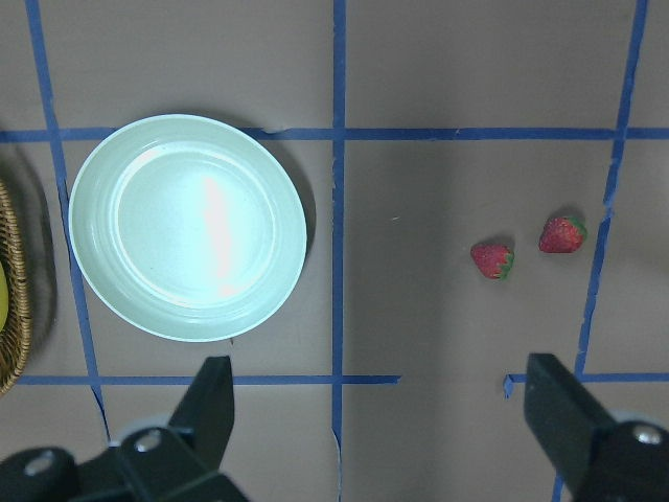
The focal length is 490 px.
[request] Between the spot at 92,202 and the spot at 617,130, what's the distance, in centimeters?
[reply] 44.7 centimeters
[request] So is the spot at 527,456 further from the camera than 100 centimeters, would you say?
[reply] nope
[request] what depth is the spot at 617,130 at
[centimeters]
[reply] 41.3 centimeters
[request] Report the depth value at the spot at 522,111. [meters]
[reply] 0.407 meters
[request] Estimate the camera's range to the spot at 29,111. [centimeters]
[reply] 40.2 centimeters
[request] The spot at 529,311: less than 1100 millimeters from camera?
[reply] yep
